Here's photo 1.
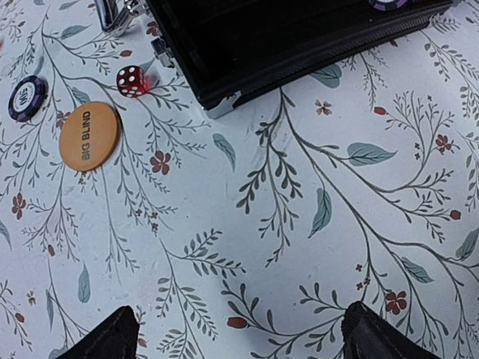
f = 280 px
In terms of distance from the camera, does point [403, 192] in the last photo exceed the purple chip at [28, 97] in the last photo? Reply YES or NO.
NO

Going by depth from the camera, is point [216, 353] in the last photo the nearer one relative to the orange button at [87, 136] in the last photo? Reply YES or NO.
YES

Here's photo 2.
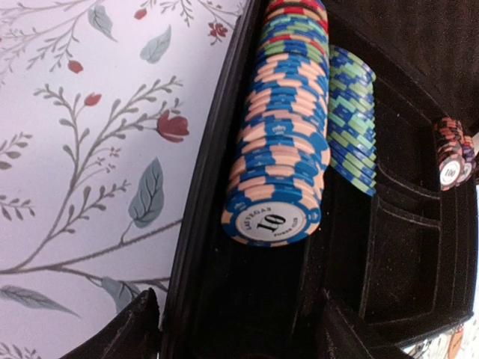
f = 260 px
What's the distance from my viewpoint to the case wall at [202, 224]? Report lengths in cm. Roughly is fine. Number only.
9

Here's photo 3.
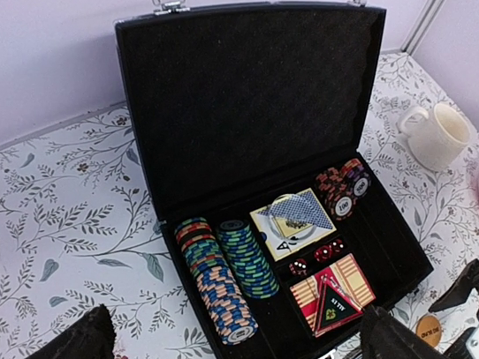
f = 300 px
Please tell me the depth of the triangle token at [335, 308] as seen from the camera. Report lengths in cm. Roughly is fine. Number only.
30

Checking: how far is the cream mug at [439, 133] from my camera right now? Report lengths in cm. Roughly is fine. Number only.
42

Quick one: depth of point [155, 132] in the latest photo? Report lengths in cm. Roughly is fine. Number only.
26

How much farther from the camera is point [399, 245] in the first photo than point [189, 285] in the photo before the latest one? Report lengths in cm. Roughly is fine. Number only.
6

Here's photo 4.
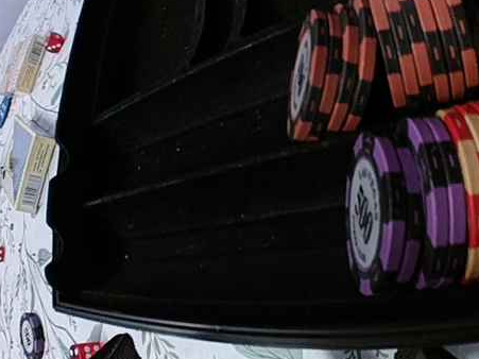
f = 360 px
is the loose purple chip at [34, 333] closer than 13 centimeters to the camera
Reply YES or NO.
NO

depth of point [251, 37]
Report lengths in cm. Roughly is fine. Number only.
11

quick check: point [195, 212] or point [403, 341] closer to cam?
point [403, 341]

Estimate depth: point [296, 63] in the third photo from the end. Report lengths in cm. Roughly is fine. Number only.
10

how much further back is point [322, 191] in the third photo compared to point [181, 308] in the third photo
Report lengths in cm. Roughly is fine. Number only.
7

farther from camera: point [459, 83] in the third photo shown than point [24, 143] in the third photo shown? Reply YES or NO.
YES

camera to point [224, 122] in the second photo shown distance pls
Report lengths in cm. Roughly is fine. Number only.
10

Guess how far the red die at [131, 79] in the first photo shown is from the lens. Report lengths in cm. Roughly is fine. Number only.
15

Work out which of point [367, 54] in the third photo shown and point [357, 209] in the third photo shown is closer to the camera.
point [367, 54] in the third photo shown

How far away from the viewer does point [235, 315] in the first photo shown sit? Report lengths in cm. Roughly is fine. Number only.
14

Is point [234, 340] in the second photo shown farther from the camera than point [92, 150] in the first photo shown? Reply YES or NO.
NO

